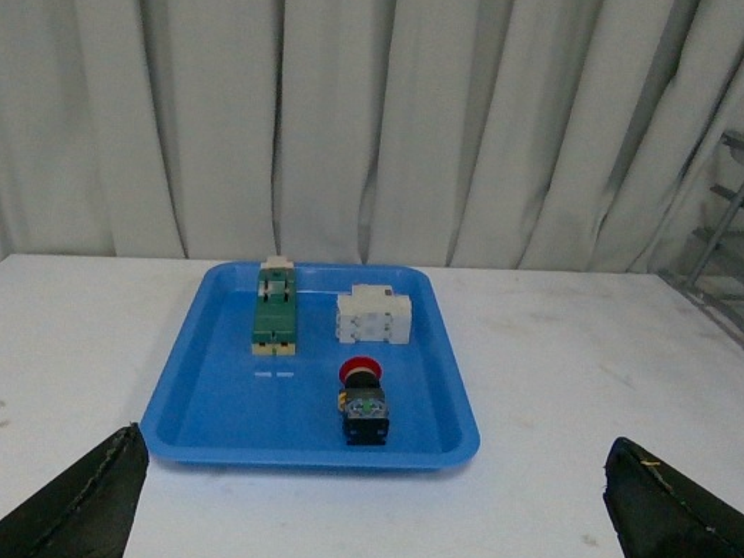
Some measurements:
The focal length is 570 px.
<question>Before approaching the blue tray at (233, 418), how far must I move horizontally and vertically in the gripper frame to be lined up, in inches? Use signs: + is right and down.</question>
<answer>[-3.2, 10.1]</answer>
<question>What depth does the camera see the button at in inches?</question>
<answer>18.1</answer>
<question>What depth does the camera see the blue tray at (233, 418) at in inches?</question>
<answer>19.4</answer>
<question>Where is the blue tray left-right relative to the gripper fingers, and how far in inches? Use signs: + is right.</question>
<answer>-3.2</answer>
